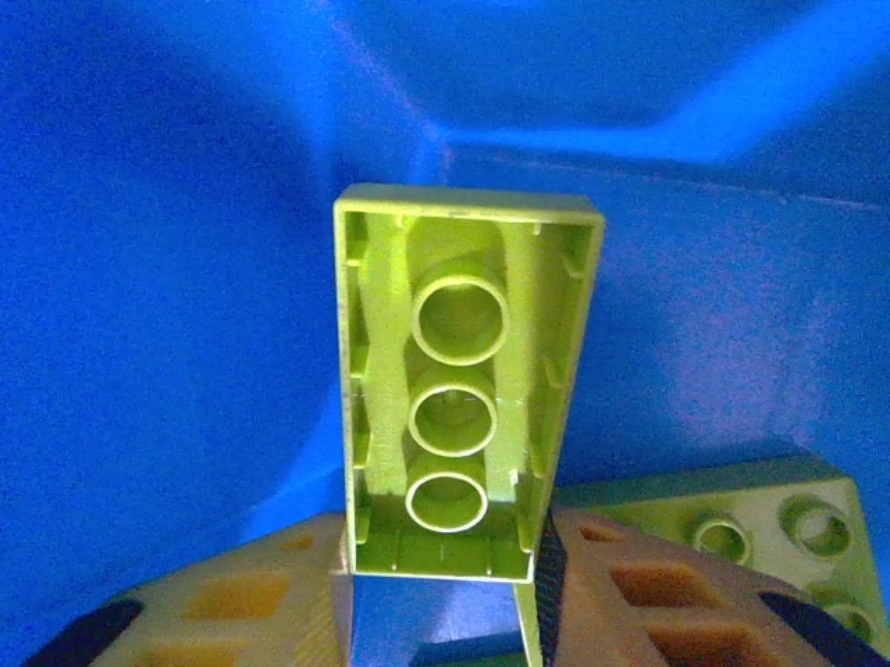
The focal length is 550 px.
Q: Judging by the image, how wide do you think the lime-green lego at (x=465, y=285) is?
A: Something like 3.3 cm.
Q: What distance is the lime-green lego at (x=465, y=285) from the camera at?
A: I'd say 7.7 cm.
